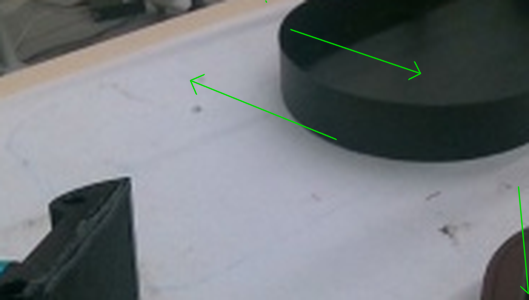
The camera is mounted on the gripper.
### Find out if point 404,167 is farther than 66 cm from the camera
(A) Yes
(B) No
(B) No

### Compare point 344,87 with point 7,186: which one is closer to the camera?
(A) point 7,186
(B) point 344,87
(A) point 7,186

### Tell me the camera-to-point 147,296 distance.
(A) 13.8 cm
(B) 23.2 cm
(B) 23.2 cm

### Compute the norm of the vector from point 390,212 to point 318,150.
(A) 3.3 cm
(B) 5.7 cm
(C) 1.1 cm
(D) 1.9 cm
(B) 5.7 cm

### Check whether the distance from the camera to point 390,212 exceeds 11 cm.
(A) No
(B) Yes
(B) Yes

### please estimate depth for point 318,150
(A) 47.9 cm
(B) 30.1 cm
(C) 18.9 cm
(B) 30.1 cm

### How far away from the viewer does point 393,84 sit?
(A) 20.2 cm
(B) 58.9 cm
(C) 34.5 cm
(C) 34.5 cm

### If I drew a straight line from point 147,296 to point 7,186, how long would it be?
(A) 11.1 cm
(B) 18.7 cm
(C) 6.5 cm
(A) 11.1 cm

